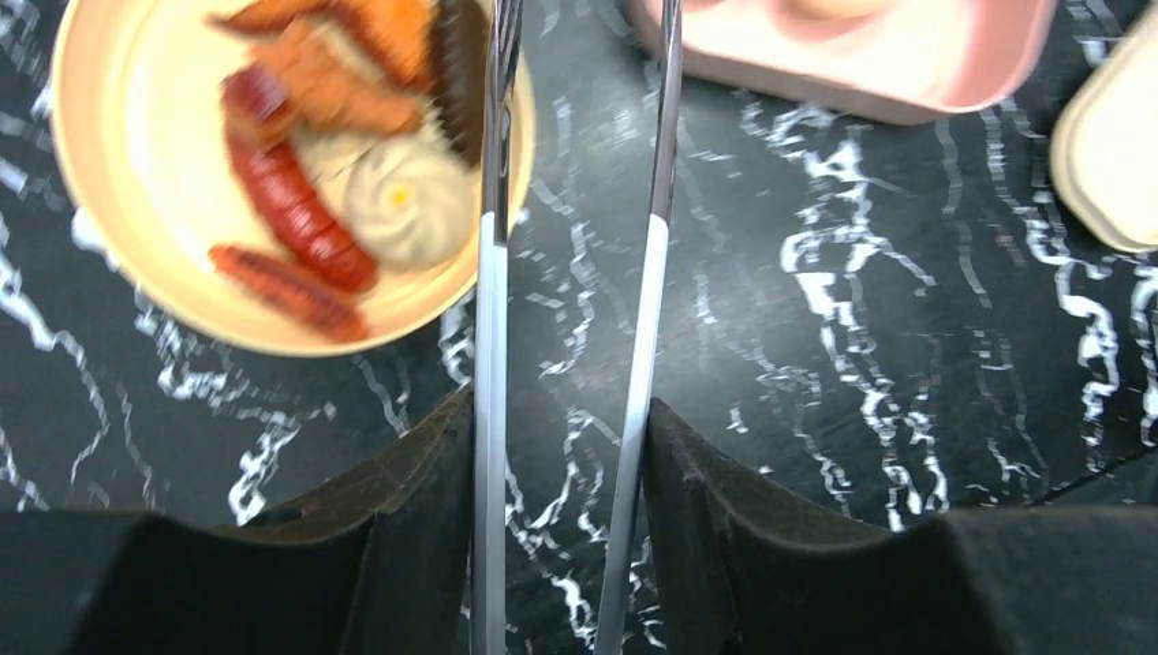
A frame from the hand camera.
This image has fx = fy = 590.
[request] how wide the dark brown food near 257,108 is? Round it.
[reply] It measures about 3 cm.
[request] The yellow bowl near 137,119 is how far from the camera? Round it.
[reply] Approximately 26 cm.
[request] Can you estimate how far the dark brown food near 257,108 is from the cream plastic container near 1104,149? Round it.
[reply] It comes to 42 cm.
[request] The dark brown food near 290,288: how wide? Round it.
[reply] I'd say 2 cm.
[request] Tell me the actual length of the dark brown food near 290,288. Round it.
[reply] close to 7 cm
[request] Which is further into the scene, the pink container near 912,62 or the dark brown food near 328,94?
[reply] That's the pink container.
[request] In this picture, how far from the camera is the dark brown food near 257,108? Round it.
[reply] Its depth is about 22 cm.
